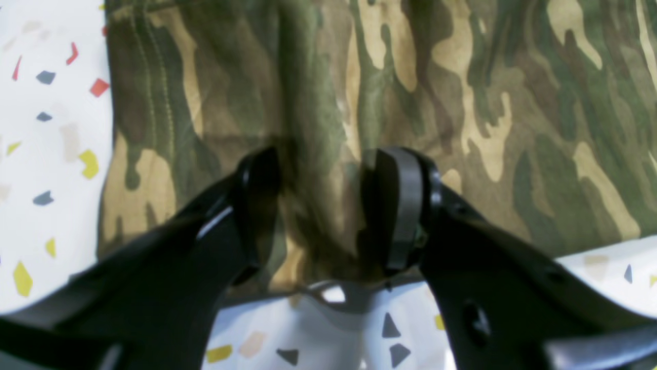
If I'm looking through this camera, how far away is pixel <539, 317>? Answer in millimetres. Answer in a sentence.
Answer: In camera coordinates, pixel <539, 317> has a depth of 53 millimetres.
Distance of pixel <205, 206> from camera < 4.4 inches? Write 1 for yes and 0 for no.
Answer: 1
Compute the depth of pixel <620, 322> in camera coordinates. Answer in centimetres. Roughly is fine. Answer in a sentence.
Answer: The z-distance from the camera to pixel <620, 322> is 4 centimetres.
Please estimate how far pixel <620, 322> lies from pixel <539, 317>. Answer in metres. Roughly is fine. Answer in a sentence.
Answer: The straight-line distance between pixel <620, 322> and pixel <539, 317> is 0.01 metres.
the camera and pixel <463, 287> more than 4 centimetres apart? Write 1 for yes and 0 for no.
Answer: 1
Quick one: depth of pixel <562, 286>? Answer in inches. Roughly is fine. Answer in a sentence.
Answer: From where the picture was taken, pixel <562, 286> is about 2 inches away.
